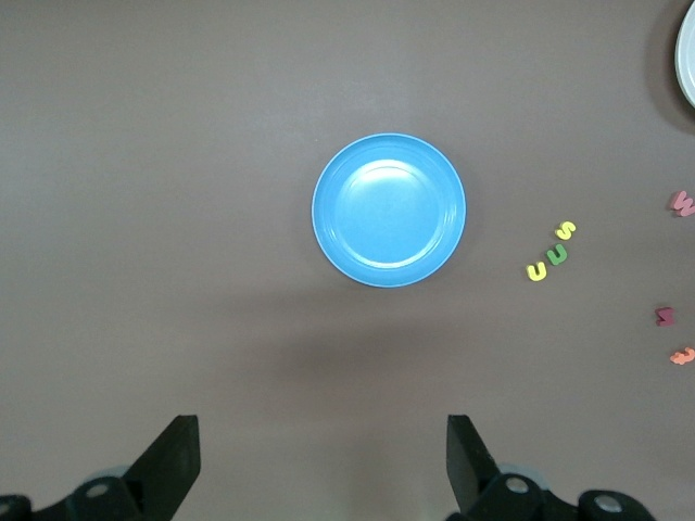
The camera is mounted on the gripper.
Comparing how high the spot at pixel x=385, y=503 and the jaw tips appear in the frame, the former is lower.
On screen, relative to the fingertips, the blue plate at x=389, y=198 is higher.
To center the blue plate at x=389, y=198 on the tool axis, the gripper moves 2in to the right and 5in up.
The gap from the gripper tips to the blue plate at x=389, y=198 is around 17in.
